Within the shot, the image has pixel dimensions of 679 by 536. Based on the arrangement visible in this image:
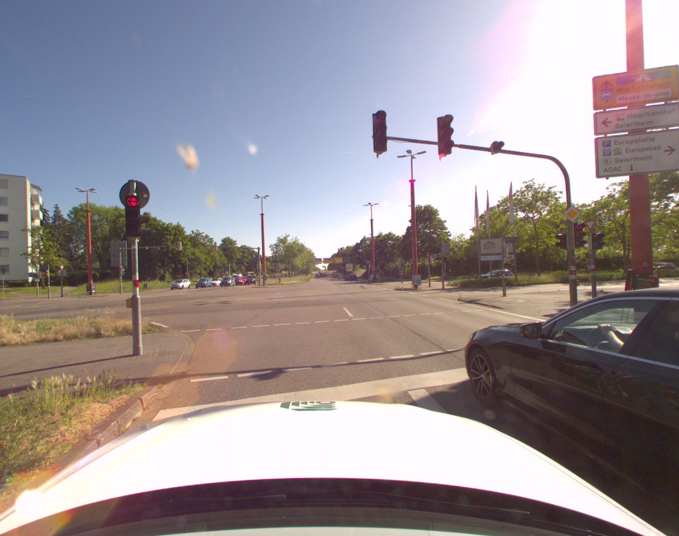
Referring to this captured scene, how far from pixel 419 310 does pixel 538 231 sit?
30.2m

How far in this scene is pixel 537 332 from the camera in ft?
10.7

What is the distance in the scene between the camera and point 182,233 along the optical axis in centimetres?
6408

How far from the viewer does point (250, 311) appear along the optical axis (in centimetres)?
1420

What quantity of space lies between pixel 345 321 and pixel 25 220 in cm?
6721

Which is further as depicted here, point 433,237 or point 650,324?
point 433,237

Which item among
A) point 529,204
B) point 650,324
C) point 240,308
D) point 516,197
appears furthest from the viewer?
point 516,197

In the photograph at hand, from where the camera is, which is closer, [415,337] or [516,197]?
[415,337]

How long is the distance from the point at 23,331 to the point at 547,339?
11963 mm

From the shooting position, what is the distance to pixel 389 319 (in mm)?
11674

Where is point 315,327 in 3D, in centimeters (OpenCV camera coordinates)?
(-75, 173, 989)

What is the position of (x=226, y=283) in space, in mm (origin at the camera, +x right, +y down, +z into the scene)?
(-17065, 2274, 49028)

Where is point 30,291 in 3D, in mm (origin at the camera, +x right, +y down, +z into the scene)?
(-42875, 3238, 42578)

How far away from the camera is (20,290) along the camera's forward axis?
43.2 meters

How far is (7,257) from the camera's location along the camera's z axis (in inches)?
1965

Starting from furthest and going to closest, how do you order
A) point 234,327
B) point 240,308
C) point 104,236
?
point 104,236 > point 240,308 > point 234,327

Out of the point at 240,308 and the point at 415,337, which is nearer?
the point at 415,337

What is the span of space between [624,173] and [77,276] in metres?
68.4

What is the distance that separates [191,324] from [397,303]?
33.1 feet

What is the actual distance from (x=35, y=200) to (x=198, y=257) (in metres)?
30.6

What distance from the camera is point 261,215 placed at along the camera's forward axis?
47393 millimetres

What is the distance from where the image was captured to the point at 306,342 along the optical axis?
7.83 meters

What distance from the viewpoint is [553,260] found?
76.0m
